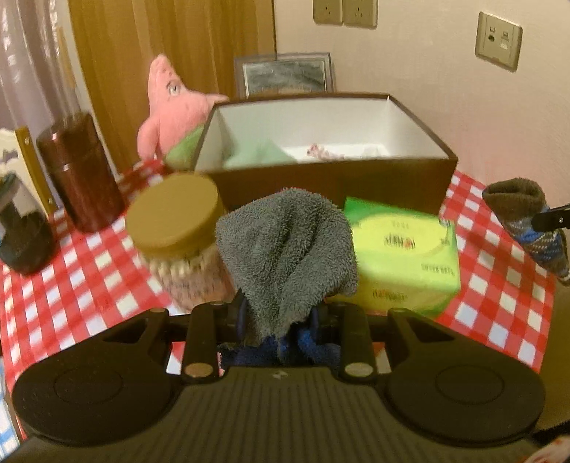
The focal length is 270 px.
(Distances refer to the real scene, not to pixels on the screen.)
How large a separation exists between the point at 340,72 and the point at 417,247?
507mm

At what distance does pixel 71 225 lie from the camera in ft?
1.348

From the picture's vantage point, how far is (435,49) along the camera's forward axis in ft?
1.219

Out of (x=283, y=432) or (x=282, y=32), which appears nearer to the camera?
(x=283, y=432)

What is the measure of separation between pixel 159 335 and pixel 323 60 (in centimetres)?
63.5

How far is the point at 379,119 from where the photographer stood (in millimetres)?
498

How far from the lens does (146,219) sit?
0.217 m

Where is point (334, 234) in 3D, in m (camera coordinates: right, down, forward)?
(0.023, 0.001, 0.125)

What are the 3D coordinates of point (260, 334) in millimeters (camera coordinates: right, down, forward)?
(-10, 45, 113)

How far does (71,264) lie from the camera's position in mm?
345

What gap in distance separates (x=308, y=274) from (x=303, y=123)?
44.4cm

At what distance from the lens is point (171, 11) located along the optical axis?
39.7 cm

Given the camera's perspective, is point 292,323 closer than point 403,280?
Yes

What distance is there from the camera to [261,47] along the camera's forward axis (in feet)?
2.001

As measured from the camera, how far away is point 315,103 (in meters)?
0.472

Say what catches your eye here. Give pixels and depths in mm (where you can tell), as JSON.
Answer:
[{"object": "nut jar", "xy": [177, 228], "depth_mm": 208}, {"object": "open brown box", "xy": [334, 177], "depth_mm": 304}, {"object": "brown canister", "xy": [78, 170], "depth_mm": 326}, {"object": "dark vessel", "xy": [23, 235]}, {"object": "grey towel", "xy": [286, 246], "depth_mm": 127}, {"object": "green tissue pack", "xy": [403, 254], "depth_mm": 239}]

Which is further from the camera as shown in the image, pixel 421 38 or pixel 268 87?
pixel 268 87

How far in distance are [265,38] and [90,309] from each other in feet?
2.394
